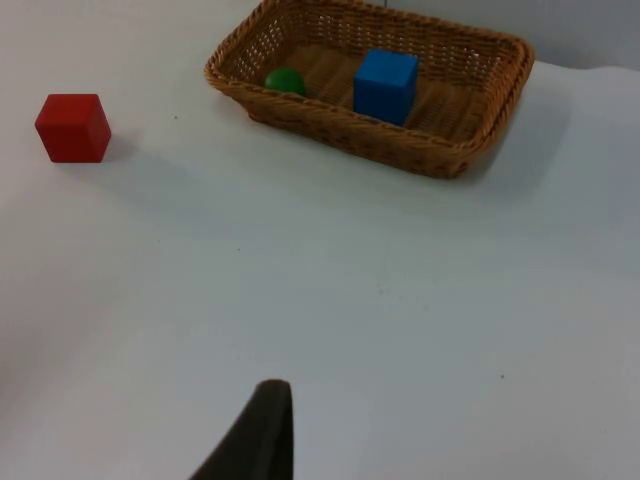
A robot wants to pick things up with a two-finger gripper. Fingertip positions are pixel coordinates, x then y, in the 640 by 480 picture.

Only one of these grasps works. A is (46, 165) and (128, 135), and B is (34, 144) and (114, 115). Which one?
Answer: B

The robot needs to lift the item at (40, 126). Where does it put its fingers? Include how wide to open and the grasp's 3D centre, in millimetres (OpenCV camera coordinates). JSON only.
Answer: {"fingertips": [[34, 143], [117, 131]], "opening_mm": 79, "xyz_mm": [-238, -118, 602]}

